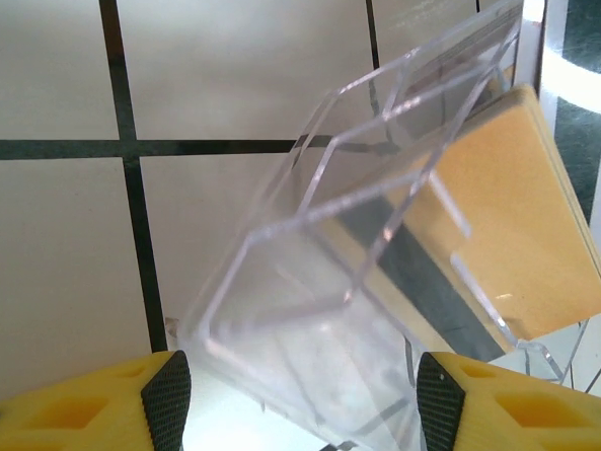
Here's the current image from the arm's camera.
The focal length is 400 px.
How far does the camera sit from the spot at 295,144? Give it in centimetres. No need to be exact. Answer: 13 centimetres.
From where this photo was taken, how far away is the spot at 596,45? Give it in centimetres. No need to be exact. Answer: 10 centimetres.
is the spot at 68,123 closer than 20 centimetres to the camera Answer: Yep.
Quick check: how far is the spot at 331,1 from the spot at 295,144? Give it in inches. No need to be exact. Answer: 2 inches.
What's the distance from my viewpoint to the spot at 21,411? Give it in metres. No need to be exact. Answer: 0.06 metres.
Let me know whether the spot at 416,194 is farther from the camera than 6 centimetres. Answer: Yep.
